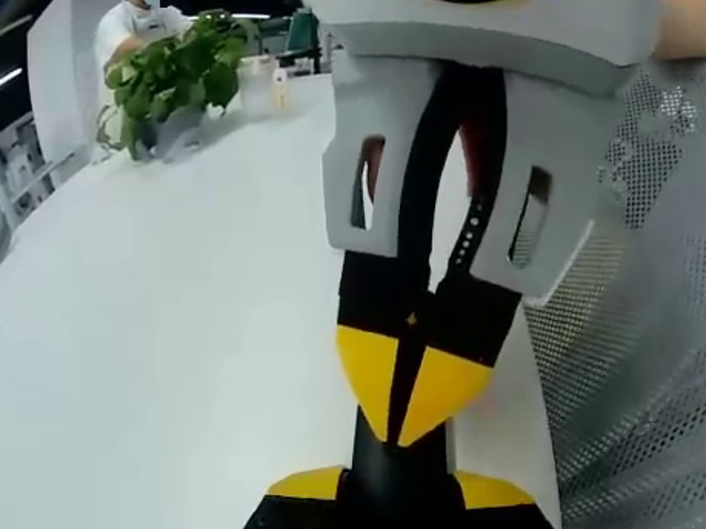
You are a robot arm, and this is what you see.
What depth does the camera see the spot at pixel (199, 248) at? Report lengths in cm. No need to be exact. 26cm
From where this photo was taken, how far away is the spot at pixel (636, 363)? Report lengths in cm. No need to be exact. 16cm
Tell me the distance from the camera to the spot at pixel (477, 379). Report lengths in cm. No need to be exact. 8cm
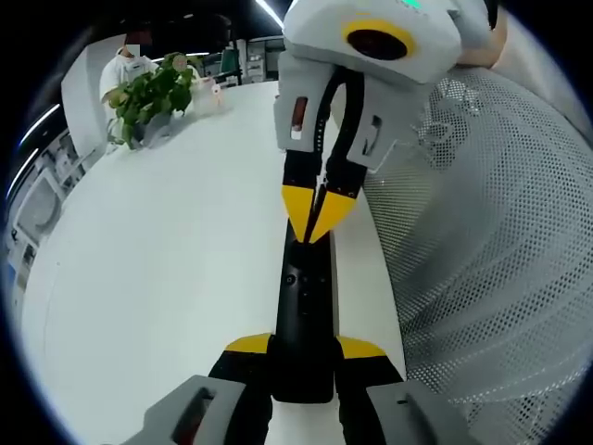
What depth does the camera see the spot at pixel (204, 207) at? Report lengths in cm. No need to be exact. 21cm
From where this photo was taken, how far away is the spot at pixel (455, 215)? Report lengths in cm. No need to be exact. 18cm
Tell me the distance from the camera to the spot at pixel (161, 212). Report lengths in cm. No need to be exact. 20cm
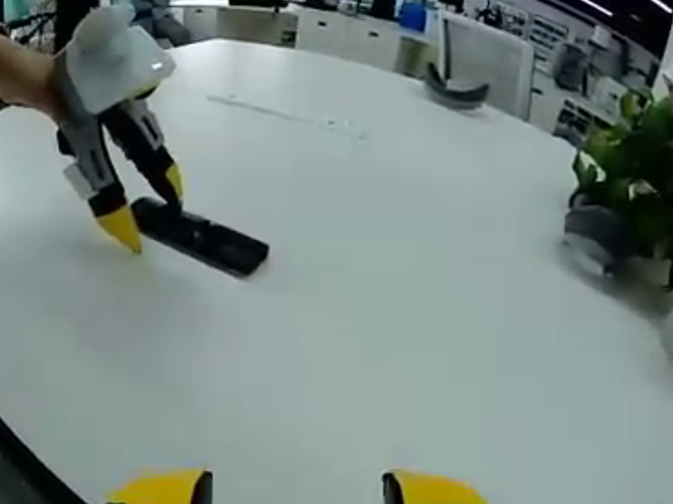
What depth does the camera see the spot at pixel (360, 479) at? Report lengths in cm. No need to be exact. 20cm
From where this photo was taken, how far away is the spot at pixel (52, 402)? Report lengths in cm. No need to be exact. 19cm
Tell me the distance from the camera to the spot at pixel (334, 81). Report lengths in cm. No need to be exact. 84cm
